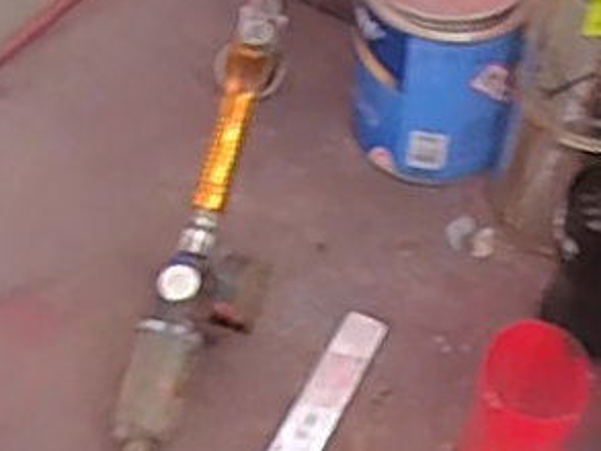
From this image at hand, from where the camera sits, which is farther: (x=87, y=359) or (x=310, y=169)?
(x=310, y=169)

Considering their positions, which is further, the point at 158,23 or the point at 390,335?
the point at 158,23

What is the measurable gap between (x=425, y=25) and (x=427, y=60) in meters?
0.021

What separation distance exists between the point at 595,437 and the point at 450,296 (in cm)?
12.6

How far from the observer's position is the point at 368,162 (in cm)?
80.0

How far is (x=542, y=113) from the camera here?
0.677m

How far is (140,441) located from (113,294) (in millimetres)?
116

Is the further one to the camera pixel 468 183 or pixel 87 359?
pixel 468 183

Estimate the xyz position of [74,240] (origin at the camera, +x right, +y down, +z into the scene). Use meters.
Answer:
(-0.137, 0.009, 0.757)

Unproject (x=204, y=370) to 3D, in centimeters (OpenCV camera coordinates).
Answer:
(-5.5, 8.3, 70.5)

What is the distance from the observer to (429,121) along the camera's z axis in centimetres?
74.1

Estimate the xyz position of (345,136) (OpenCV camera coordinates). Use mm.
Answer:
(31, -60, 817)

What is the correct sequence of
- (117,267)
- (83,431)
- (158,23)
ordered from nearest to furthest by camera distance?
(83,431), (117,267), (158,23)

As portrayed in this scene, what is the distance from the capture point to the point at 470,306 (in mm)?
735

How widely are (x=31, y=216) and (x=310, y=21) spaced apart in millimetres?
245

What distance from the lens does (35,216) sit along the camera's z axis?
76.5cm

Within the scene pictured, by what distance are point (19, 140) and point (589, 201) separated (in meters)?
0.368

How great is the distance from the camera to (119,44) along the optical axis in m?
0.849

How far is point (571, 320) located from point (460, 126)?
139mm

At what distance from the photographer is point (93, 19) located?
2.820 ft

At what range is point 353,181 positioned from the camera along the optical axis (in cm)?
79.3

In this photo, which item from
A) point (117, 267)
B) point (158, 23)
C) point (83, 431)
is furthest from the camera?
point (158, 23)

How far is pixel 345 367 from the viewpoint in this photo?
0.705 metres
